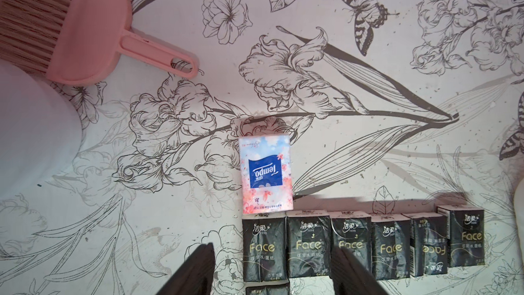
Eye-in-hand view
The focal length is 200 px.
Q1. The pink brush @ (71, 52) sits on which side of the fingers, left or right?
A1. For the pink brush @ (71, 52), it's left.

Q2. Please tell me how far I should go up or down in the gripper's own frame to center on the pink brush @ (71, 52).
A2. Move the gripper 7.5 centimetres up.

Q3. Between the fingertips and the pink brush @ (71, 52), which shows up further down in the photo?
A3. In the photo, the fingertips appear further down.

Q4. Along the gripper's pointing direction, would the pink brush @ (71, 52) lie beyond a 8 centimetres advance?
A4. yep

